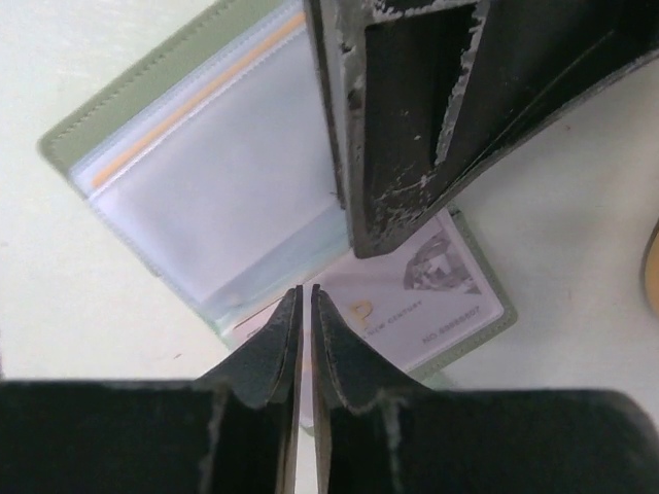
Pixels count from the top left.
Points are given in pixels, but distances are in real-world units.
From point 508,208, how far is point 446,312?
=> Roughly 4.6 centimetres.
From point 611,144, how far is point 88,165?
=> Roughly 18.6 centimetres.
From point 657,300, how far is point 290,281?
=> Roughly 14.9 centimetres.
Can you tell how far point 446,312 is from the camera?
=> Roughly 17.2 centimetres.
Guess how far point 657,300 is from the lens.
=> Roughly 18.4 centimetres.
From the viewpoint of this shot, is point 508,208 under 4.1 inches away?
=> No.
